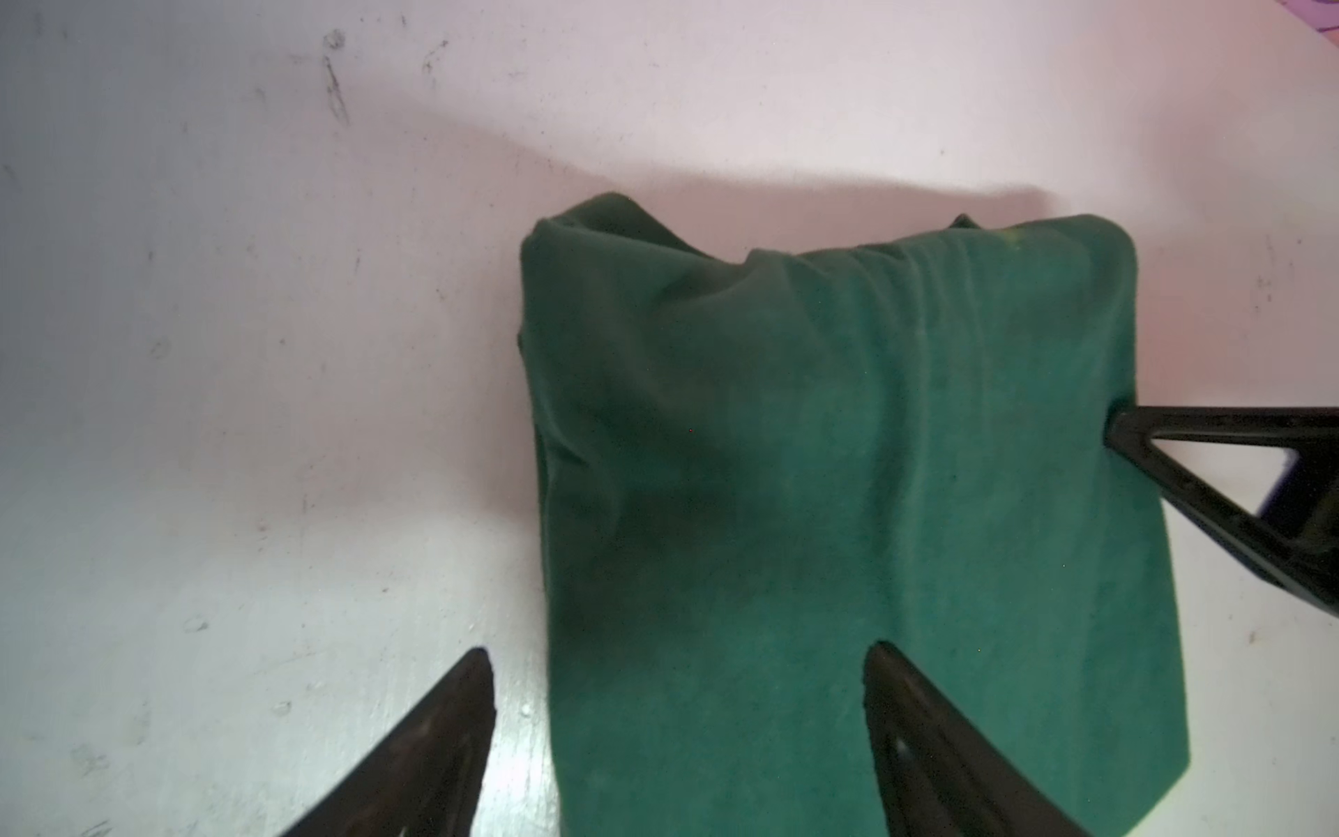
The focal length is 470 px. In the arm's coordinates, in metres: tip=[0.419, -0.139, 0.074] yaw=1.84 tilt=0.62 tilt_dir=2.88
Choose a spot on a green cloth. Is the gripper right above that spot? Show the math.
Green cloth: at (830, 469)
Where the gripper would land: (619, 612)
Error right in the image ~ 0.060 m
Error up in the image ~ 0.037 m
Image right, in the arm's axes = (cos(yaw), sin(yaw)) = (cos(1.84), sin(1.84)) = (-0.266, 0.964)
Image up, in the arm's axes = (-sin(yaw), cos(yaw)) = (-0.964, -0.266)
Move = error right * image right + error up * image up = 0.060 * (-0.266, 0.964) + 0.037 * (-0.964, -0.266) = (-0.052, 0.048) m
New position = tip + move = (0.419, -0.139) + (-0.052, 0.048) = (0.367, -0.091) m
Distance to move = sqrt((-0.052)**2 + 0.048**2) = 0.071 m
Lined up (within 0.02 m)? 0.071 >= 0.02, so no
